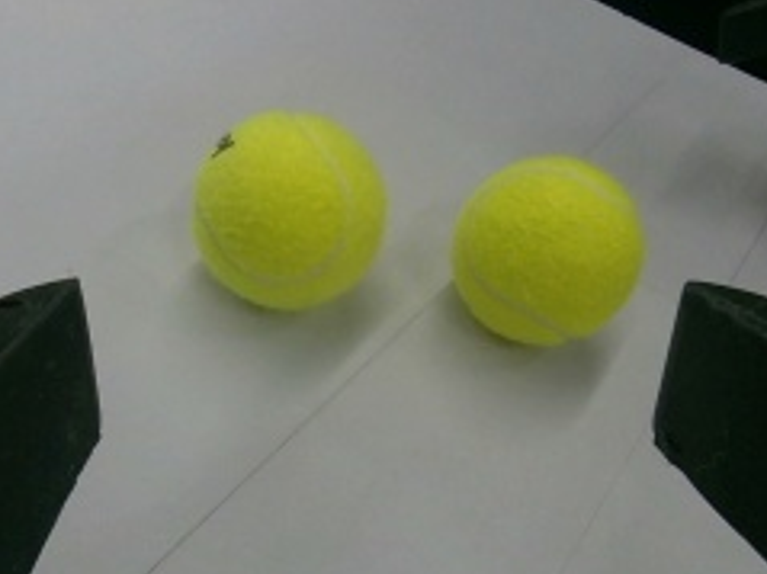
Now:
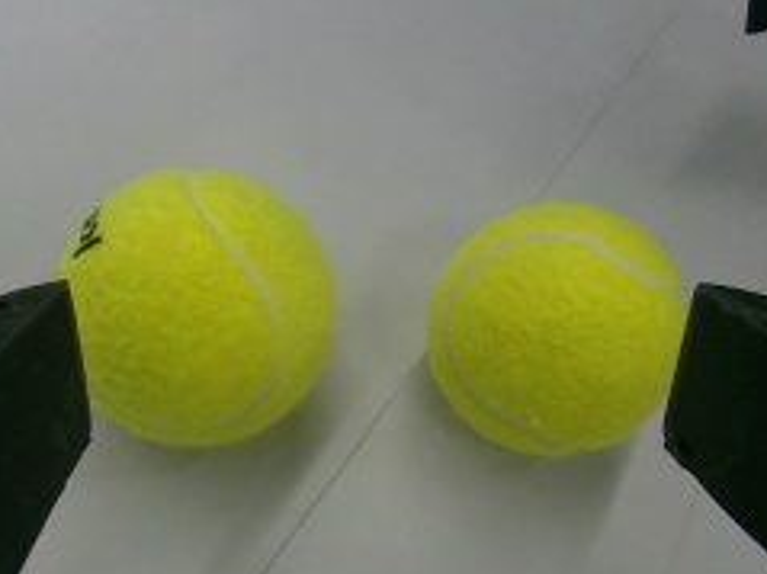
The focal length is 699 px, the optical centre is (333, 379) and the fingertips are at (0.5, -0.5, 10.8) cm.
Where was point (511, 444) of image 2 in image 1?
[512, 333]
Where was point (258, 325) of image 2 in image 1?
[335, 201]
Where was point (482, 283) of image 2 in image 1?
[491, 201]
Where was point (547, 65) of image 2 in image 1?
[556, 106]
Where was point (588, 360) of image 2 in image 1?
[564, 247]
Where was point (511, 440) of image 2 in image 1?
[512, 328]
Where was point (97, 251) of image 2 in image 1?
[232, 149]
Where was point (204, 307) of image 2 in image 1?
[301, 182]
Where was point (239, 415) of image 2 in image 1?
[315, 268]
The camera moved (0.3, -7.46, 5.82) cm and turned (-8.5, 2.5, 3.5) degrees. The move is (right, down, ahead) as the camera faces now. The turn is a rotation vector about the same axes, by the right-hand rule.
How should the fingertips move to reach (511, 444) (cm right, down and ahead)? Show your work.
Same point in image 1: (512, 333)
Lens distortion: small
With the camera's turn undone = (512, 333) rotated by (8.5, -2.5, -3.5) degrees = (477, 218)
Shift in y = 218 - 444 = -226 px
Pixels from centre = 218 - 379 = -161 px
Depth = (focal length * move down - pixels from centre * move ahead) / shift = (699 * (-7.46) - (-161) * 5.82) / (-226) = (-5214.54 - (-937.02)) / (-226) = -4277.52 / (-226) = 18.9 cm
Right of the camera = (x - centre x) * depth / focal length = (511 - 333) * 18.9 / 699 = 4.8 cm
Down from the camera = (y - centre y) * depth / focal length = (444 - 379) * 18.9 / 699 = 1.8 cm
From the fingertips = (right, down, depth) - fingertips = (4.8, 1.8, 18.9) - (0.5, -0.5, 10.8) = (4.3, 2.3, 8.1) cm
Is that point where the fingertips would close? no
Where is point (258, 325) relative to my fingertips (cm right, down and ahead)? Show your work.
Same point in image 1: (335, 201)
Lens distortion: small
With the camera's turn undone = (335, 201) rotated by (8.5, -2.5, -3.5) degrees = (289, 86)
Shift in y = 86 - 325 = -239 px
Pixels from centre = 86 - 379 = -293 px
Depth = (focal length * move down - pixels from centre * move ahead) / shift = (699 * (-7.46) - (-293) * 5.82) / (-239) = (-5214.54 - (-1705.26)) / (-239) = -3509.28 / (-239) = 14.7 cm
Right of the camera = (x - centre x) * depth / focal length = (258 - 333) * 14.7 / 699 = -1.6 cm
Down from the camera = (y - centre y) * depth / focal length = (325 - 379) * 14.7 / 699 = -1.1 cm
From the fingertips = (right, down, depth) - fingertips = (-1.6, -1.1, 14.7) - (0.5, -0.5, 10.8) = (-2.1, -0.6, 3.9) cm
Is that point where the fingertips would close? no
